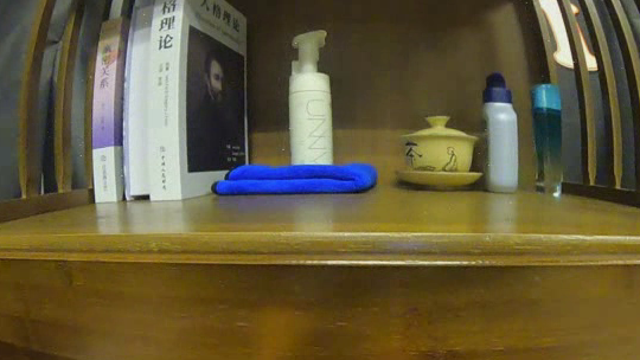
Query: depth of pixel (x=199, y=27)
Round it.
Result: 37 cm
Query: Tell me whether the drawer at (x=354, y=347) is closer to the camera than the saucer at (x=440, y=180). Yes or no?
Result: yes
Query: Which is the far one, pixel (x=369, y=265) or the folded blue cloth at (x=298, y=177)?
Result: the folded blue cloth at (x=298, y=177)
